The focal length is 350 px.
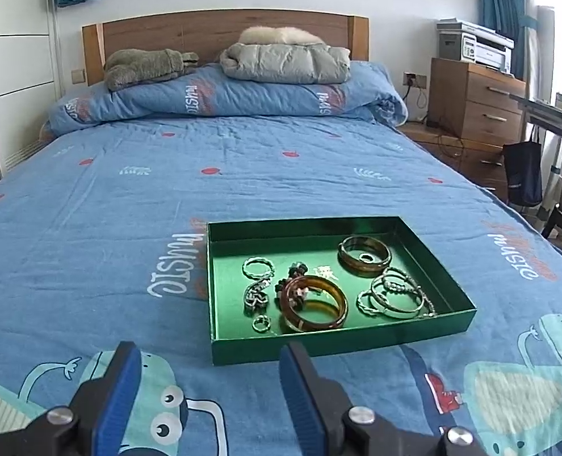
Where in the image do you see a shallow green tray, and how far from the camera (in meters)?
(330, 346), 0.325 meters

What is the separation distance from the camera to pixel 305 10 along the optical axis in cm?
164.1

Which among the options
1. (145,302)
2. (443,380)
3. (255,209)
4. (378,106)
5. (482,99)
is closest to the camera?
(443,380)

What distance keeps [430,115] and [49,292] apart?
7.283 feet

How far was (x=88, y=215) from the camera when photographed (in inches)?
22.38

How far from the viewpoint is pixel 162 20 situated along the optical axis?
5.125ft

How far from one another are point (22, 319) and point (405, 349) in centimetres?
44.8

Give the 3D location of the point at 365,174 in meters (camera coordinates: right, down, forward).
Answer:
(0.209, -0.130, 0.834)

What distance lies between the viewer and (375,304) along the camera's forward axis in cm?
40.2

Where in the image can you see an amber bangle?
(315, 310)

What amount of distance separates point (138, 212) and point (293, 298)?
0.343 m

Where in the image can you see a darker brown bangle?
(365, 256)

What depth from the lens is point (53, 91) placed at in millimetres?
1601

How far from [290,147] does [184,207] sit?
0.486 m

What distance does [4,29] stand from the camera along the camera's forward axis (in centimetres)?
104.2

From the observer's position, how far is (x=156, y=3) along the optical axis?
5.074 ft

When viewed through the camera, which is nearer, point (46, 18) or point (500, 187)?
point (46, 18)

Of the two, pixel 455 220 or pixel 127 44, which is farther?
pixel 127 44

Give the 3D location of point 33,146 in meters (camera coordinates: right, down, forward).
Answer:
(-1.236, -0.456, 1.421)

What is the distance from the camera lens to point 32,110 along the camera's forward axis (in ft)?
4.577
